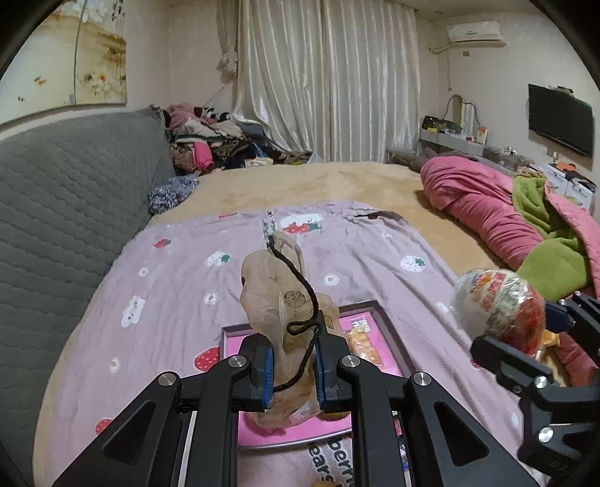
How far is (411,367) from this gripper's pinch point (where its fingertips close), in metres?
0.30

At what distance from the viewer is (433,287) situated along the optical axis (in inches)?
18.83

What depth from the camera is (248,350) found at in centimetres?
8.9

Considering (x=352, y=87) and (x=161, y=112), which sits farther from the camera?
(x=352, y=87)

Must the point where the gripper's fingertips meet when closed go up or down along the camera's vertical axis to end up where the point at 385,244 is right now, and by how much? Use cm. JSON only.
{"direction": "up", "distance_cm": 7.0}

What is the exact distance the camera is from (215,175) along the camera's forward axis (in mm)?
1378

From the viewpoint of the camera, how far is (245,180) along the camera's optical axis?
4.036 ft

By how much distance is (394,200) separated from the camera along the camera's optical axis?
2.989 feet

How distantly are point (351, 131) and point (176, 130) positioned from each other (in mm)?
1864

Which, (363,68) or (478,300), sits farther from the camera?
(363,68)

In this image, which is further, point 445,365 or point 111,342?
point 111,342

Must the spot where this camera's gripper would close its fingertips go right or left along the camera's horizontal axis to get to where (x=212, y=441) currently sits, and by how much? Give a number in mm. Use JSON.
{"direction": "left", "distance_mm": 21}

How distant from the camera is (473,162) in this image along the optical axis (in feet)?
2.20

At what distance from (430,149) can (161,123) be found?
2.05 m

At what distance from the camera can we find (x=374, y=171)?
128.4 centimetres

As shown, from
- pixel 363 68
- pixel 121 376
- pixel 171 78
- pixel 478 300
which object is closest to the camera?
pixel 478 300

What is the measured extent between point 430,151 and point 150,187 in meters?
1.94

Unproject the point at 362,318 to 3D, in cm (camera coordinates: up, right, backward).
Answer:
(-12.3, 13.0, -43.4)

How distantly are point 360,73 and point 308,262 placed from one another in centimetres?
256.9

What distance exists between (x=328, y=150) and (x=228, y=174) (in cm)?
148.7

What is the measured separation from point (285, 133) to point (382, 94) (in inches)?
50.70

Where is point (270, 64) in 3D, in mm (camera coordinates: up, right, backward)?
(1967, -260, -1750)

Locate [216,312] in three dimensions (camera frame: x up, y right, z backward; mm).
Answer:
(-117, -165, -455)

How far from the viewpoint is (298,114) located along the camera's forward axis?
6.970 feet

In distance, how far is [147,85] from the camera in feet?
4.01

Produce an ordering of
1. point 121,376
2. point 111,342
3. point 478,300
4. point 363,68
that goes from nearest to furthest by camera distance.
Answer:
point 478,300
point 121,376
point 111,342
point 363,68

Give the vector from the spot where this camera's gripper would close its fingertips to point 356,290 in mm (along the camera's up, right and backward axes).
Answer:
(-38, 130, -356)
